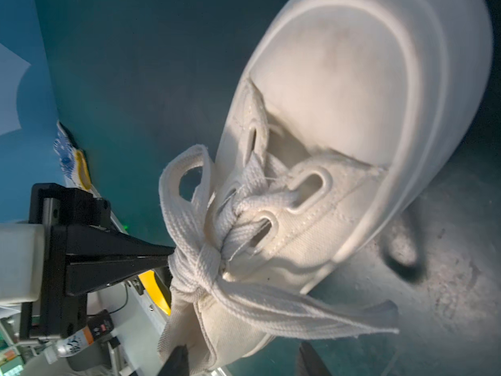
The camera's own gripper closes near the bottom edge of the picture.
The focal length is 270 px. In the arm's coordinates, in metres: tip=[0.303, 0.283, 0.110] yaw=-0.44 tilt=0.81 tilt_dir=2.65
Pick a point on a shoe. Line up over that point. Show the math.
Shoe: at (362, 85)
Going straight down, the gripper lands at: (287, 308)
Gap right in the image ≈ 0.008 m
Gap up in the image ≈ 0.081 m
Image right, in the arm's axes = (cos(yaw), sin(yaw)) = (cos(-0.44), sin(-0.44)) = (0.905, -0.426)
Image up, in the arm's axes = (-sin(yaw), cos(yaw)) = (0.426, 0.905)
Move = gap right × image right + gap up × image up = 0.008 × (0.905, -0.426) + 0.081 × (0.426, 0.905) = (0.042, 0.070) m
Goal = tip + move = (0.303, 0.283) + (0.042, 0.070) = (0.345, 0.353) m
Length of the move = √(0.042² + 0.070²) = 0.082 m
Lined up before moving (within 0.02 m)? 0.082 ≥ 0.02, so no
